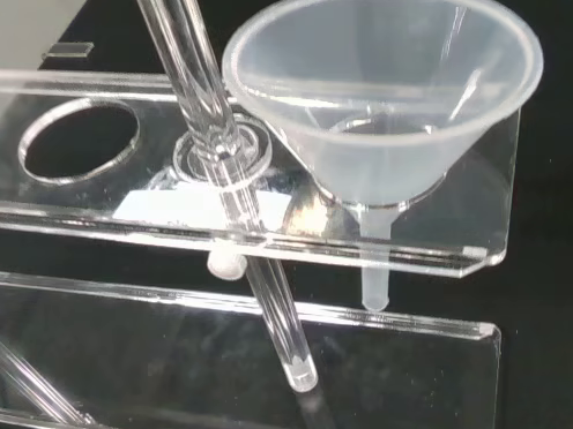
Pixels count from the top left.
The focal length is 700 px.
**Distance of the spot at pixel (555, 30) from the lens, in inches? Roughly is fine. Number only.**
21

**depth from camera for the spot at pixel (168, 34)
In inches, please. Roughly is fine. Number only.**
8

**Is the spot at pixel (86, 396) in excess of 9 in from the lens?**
yes

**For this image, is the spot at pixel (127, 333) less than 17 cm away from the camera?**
no

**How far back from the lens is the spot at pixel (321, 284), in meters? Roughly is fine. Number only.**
0.43

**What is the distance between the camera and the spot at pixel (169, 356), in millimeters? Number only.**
409

